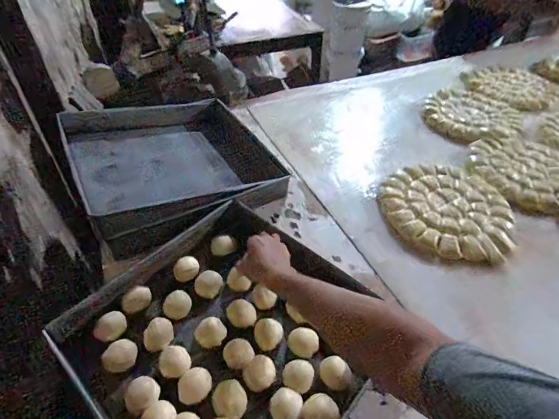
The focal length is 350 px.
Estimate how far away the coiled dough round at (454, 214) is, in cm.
79.3
